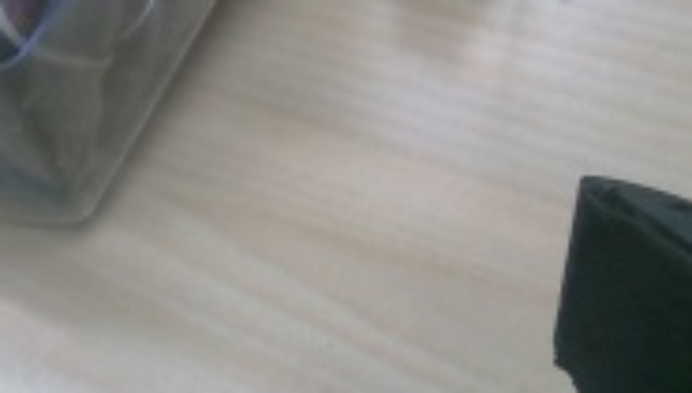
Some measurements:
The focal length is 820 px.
depth offset pixel (637, 43) relative to pixel (136, 248)	6.6 centimetres
additional distance pixel (450, 211) beyond pixel (675, 282)	11.6 centimetres
depth order pixel (499, 271) vs pixel (663, 35) - farther	Pixel (663, 35)
lens-to-pixel (114, 267) distance	17.8 centimetres
